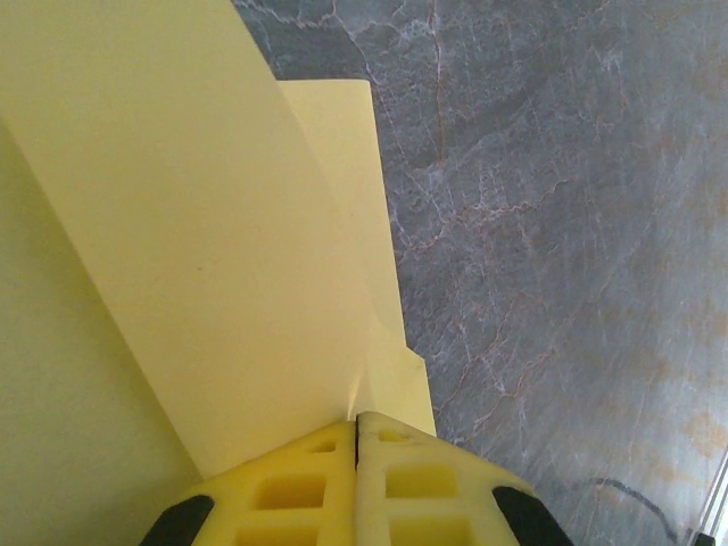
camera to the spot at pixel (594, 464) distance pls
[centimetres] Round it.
20 centimetres

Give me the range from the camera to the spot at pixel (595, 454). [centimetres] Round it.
20 centimetres

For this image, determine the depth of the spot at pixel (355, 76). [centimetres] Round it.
9 centimetres

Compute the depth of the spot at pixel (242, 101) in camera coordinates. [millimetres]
74 millimetres

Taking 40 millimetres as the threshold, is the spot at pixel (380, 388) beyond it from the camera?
Yes

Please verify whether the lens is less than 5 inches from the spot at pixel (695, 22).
No

